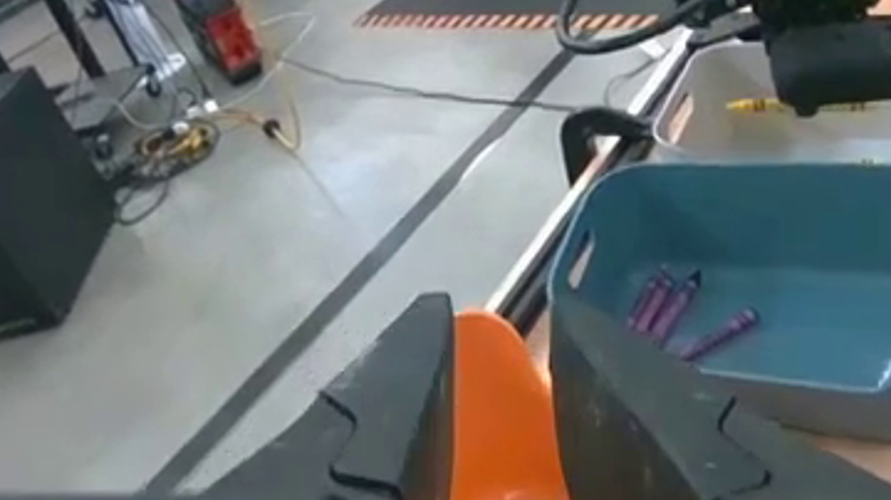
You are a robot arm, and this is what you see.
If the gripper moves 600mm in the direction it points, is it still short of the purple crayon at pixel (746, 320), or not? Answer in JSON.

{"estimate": false}

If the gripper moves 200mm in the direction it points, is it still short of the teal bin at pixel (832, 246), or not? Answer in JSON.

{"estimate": true}

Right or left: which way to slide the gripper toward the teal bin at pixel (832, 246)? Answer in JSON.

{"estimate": "right"}

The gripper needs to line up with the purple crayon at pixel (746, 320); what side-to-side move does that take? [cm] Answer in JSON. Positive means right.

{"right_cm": 17.7}

